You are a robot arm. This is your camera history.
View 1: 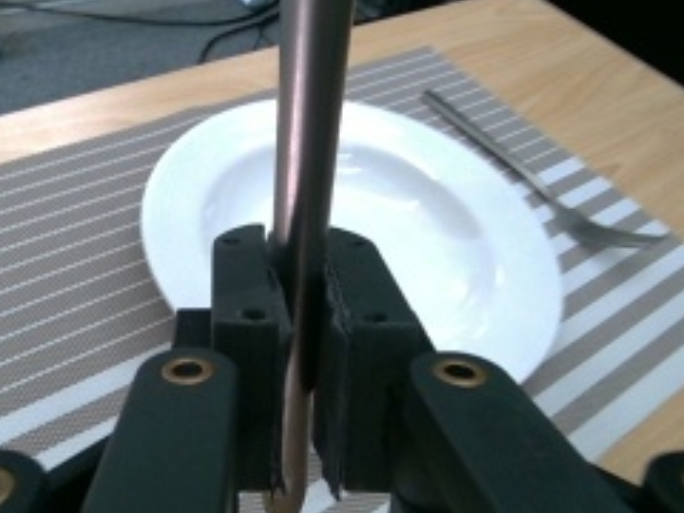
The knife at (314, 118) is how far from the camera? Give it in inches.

3.4 in.

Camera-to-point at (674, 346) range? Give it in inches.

14.4 in.

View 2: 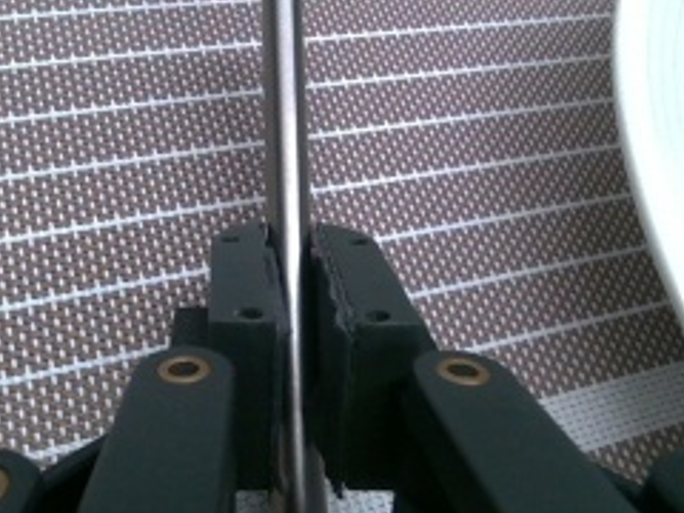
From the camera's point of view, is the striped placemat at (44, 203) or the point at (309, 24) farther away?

The point at (309, 24).

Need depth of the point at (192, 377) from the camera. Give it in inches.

2.7 in.

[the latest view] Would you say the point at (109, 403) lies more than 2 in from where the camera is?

Yes.

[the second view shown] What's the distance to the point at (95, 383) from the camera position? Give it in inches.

3.9 in.

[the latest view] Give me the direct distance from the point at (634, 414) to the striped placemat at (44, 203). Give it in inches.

4.7 in.

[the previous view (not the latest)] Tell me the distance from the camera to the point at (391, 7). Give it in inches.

66.3 in.

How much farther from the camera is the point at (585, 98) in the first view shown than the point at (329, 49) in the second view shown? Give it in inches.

15.2 in.

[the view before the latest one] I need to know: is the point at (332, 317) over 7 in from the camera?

No.

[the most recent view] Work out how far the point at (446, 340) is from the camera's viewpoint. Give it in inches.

4.8 in.

